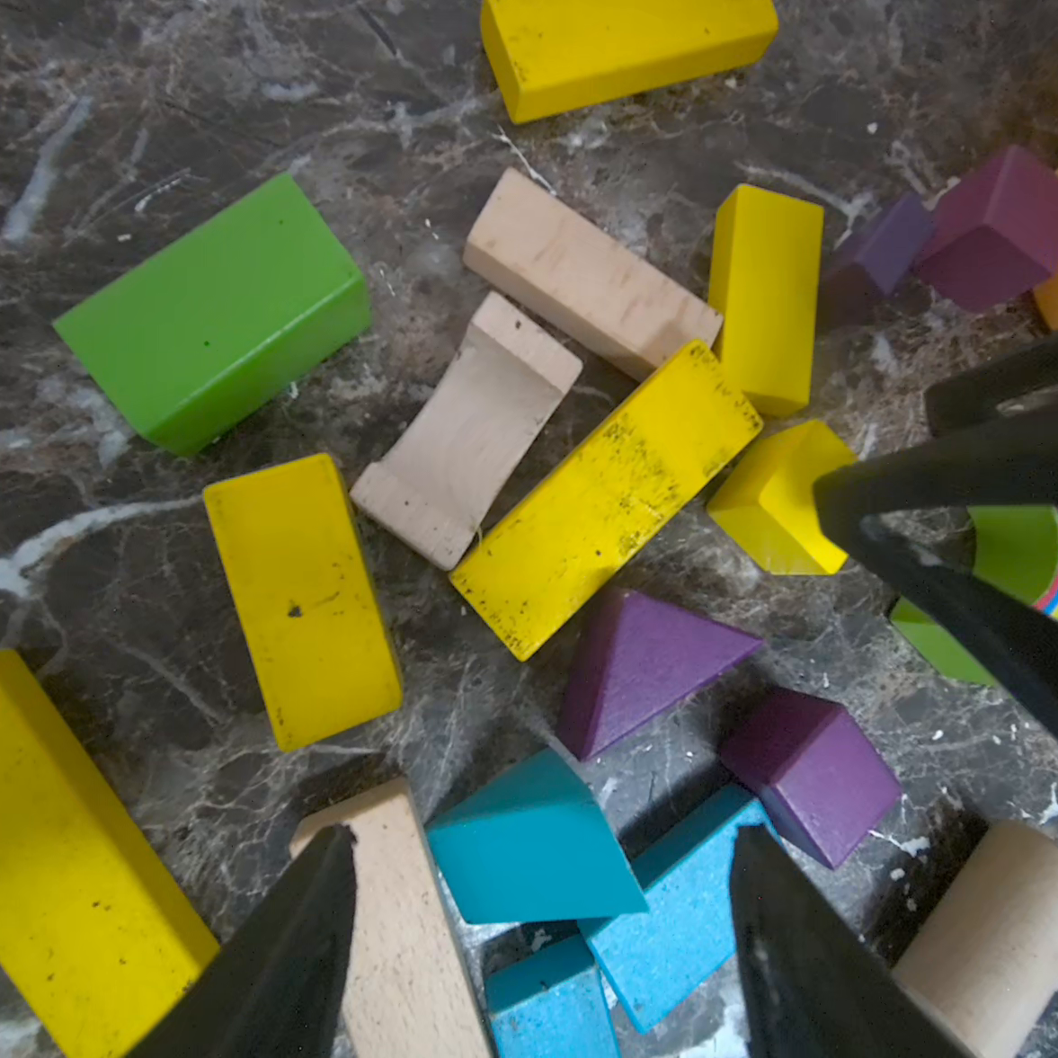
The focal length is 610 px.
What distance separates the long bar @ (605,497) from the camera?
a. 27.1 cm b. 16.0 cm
b.

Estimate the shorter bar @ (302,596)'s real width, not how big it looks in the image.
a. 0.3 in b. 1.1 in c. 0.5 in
b.

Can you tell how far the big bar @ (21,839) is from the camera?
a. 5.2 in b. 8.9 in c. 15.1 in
a.

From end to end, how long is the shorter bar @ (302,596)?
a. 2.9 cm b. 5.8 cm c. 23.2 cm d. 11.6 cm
b.

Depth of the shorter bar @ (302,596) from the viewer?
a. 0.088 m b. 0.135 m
b.

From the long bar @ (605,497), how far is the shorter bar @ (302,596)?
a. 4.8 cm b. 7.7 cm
b.

